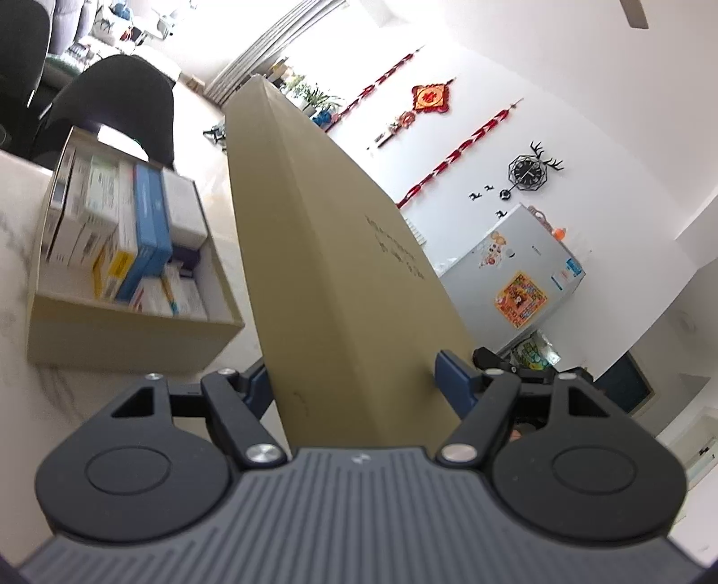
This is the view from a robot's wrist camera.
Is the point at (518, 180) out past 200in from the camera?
no
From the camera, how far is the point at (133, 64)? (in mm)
667mm
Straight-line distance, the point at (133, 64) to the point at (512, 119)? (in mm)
2527mm
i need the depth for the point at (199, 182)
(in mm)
2279mm
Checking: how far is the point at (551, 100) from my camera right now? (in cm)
208.9cm
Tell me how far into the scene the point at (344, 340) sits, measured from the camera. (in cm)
11.2cm
